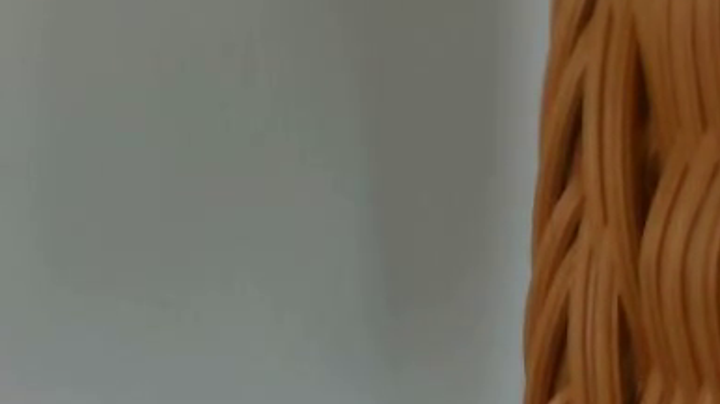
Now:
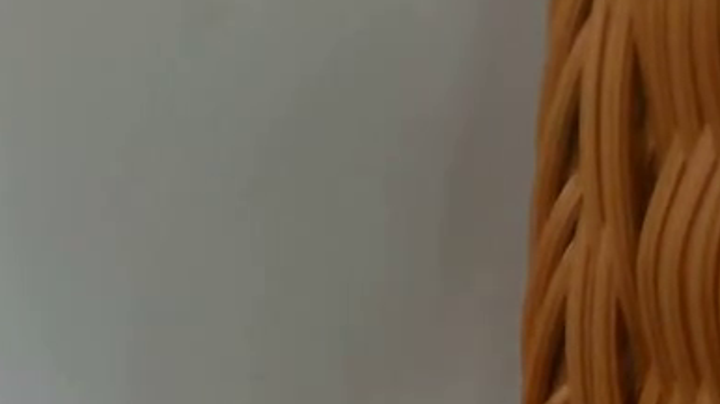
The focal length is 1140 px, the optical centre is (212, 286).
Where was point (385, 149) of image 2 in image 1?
out of view
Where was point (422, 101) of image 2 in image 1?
out of view
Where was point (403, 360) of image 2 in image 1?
out of view
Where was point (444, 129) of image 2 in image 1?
out of view
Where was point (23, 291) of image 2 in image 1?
out of view
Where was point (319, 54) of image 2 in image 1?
out of view
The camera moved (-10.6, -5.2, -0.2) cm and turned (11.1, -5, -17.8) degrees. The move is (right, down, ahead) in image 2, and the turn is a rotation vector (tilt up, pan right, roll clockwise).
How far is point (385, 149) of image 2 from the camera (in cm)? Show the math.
Match in image 1: out of view, so can't triangulate
Estimated depth ≈ 25.6 cm
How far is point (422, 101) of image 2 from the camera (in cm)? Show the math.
Match in image 1: out of view, so can't triangulate
Estimated depth ≈ 25.9 cm
